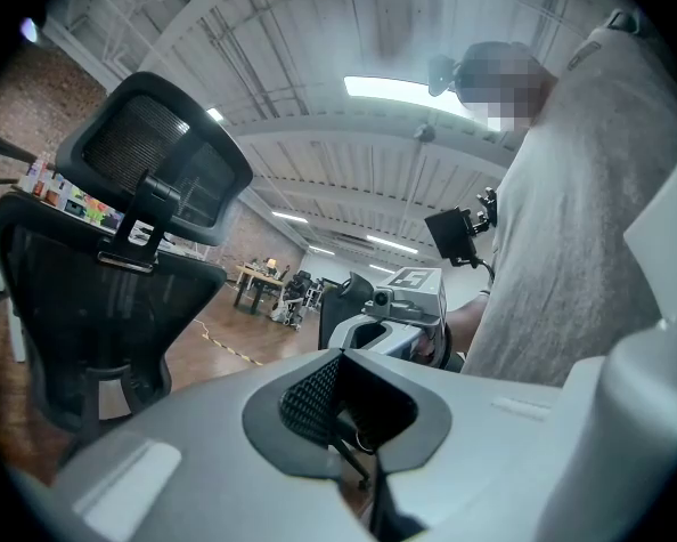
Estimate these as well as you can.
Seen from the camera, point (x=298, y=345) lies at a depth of 96.6 inches.
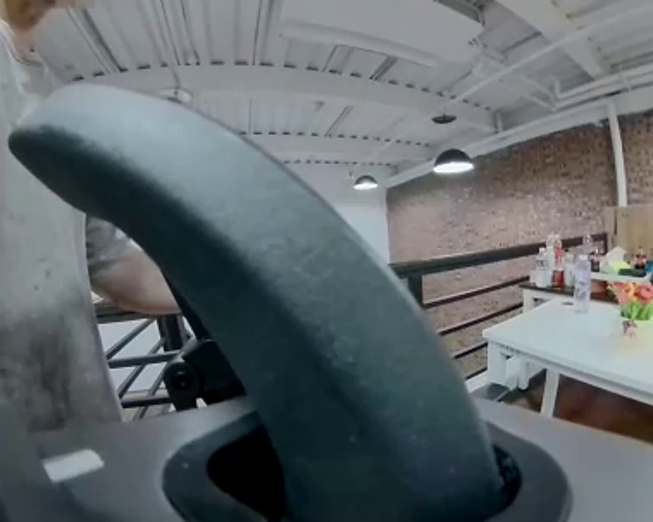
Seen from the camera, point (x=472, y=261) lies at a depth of 48.7 inches.
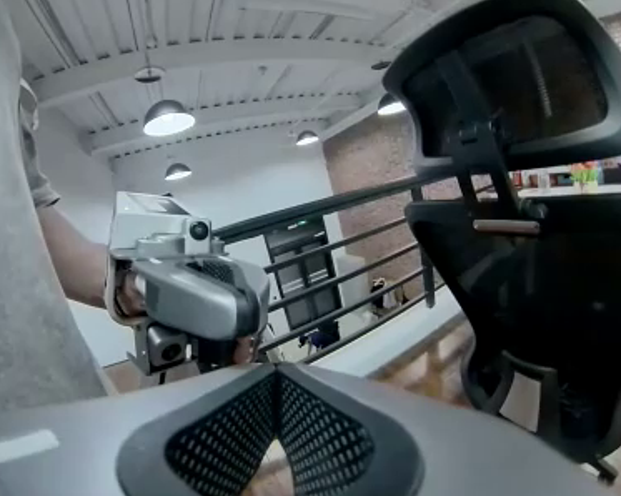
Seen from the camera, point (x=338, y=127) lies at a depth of 229.2 inches.
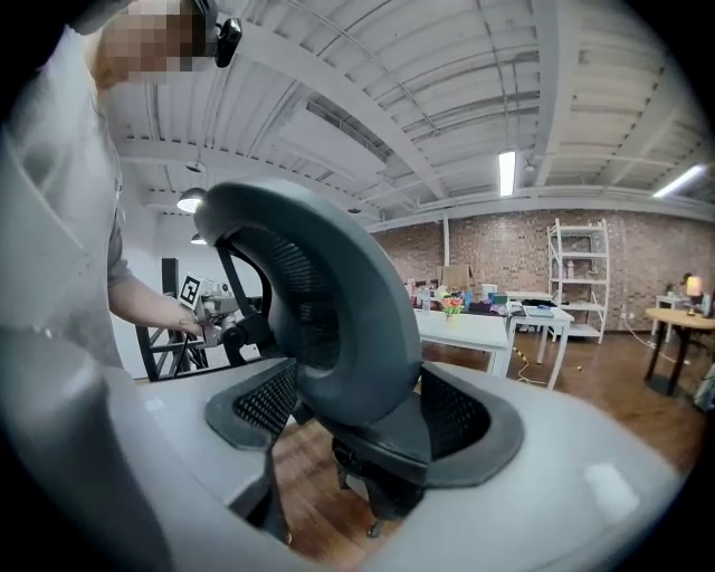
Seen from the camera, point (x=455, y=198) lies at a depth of 108.9 inches.
